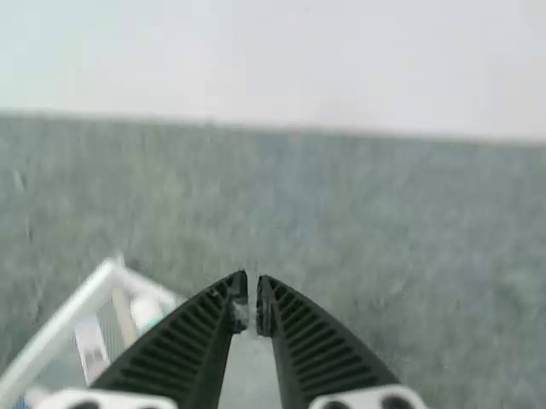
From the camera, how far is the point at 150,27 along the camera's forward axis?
0.388 m

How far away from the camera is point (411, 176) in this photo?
1.370ft

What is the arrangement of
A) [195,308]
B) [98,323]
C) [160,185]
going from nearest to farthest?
[195,308]
[98,323]
[160,185]

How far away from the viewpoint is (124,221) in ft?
1.155

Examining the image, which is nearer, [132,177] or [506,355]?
[506,355]

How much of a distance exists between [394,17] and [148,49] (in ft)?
0.819

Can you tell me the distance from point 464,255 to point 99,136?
409 mm

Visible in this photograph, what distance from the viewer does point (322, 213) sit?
375mm

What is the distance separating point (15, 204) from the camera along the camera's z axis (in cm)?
36.5

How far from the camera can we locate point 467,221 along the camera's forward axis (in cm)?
37.9

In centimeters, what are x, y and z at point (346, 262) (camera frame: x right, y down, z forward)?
(5.8, 5.1, 33.8)

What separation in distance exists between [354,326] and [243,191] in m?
0.168

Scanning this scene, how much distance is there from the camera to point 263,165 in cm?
41.6

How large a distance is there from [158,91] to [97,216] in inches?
6.58

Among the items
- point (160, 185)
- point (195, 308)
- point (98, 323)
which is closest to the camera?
point (195, 308)

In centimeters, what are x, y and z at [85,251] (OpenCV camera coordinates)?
(-16.5, 4.0, 32.8)

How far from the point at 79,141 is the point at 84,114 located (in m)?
0.048

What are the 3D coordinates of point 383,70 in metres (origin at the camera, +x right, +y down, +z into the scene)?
(0.108, -0.142, 0.404)

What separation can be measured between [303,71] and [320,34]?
0.141ft

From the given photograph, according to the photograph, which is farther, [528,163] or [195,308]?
[528,163]

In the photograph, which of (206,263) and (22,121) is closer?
(206,263)

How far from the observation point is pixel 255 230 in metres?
0.355

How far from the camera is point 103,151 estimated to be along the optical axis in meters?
0.427
